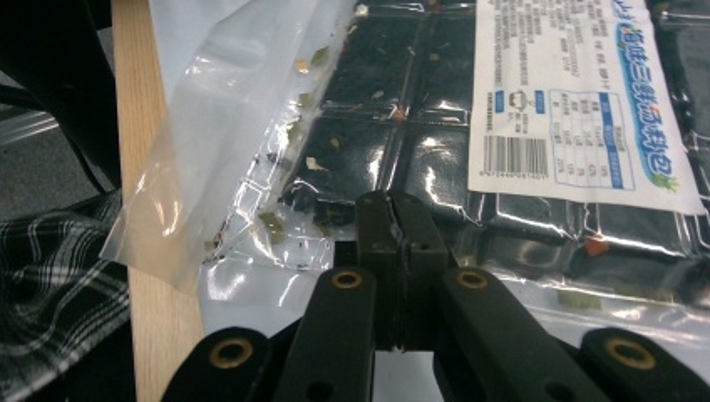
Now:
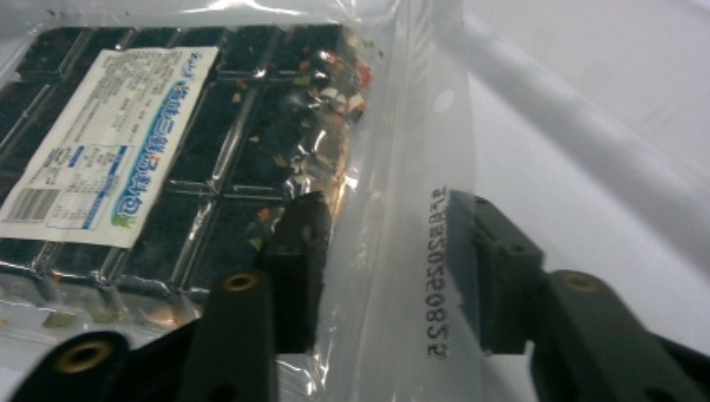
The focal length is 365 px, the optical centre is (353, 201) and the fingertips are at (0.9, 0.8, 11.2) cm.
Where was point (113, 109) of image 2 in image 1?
[551, 50]
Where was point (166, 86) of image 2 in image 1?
[609, 27]
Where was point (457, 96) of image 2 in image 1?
out of view
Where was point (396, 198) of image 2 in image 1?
out of view
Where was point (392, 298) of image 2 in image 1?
out of view
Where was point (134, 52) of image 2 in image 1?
out of view
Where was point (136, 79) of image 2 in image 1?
[557, 18]
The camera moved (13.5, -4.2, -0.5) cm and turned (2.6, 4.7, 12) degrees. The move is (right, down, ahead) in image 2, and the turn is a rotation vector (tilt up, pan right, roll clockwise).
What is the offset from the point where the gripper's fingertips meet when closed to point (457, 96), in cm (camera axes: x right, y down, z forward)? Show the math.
Match in image 1: out of view, so can't triangulate
Estimated depth: about 15.5 cm
Right of the camera = (x - centre x) * depth / focal length = (457 - 353) * 15.5 / 365 = 4.4 cm
Down from the camera = (y - centre y) * depth / focal length = (96 - 201) * 15.5 / 365 = -4.5 cm
Offset = (right, down, depth) - fingertips = (4.4, -4.5, 15.5) - (0.9, 0.8, 11.2) = (3.5, -5.3, 4.3) cm
Would the fingertips close on that exact spot? no
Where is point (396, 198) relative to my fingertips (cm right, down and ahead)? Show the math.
Match in image 1: out of view, so can't triangulate
Estimated depth: about 13.6 cm
Right of the camera = (x - centre x) * depth / focal length = (396 - 353) * 13.6 / 365 = 1.6 cm
Down from the camera = (y - centre y) * depth / focal length = (198 - 201) * 13.6 / 365 = -0.1 cm
Offset = (right, down, depth) - fingertips = (1.6, -0.1, 13.6) - (0.9, 0.8, 11.2) = (0.7, -0.9, 2.4) cm
Would the fingertips close on that exact spot? no
